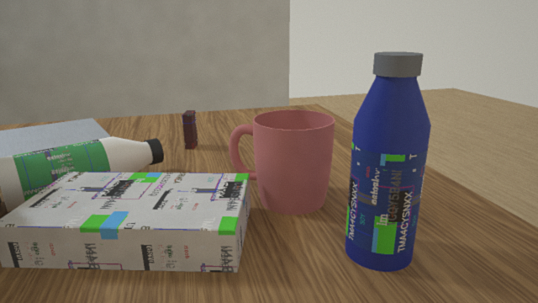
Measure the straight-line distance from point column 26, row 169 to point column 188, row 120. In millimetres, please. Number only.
209
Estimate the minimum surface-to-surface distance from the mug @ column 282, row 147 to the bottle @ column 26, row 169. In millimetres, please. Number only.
94
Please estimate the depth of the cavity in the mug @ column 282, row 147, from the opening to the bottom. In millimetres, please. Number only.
80
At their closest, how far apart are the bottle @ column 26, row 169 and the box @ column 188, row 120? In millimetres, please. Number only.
69
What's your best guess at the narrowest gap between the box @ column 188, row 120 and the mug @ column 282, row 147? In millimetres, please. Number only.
145
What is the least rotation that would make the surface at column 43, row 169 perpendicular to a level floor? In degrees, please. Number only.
33
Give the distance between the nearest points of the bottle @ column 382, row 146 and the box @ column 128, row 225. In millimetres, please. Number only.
81
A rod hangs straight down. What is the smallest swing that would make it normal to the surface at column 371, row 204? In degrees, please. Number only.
90
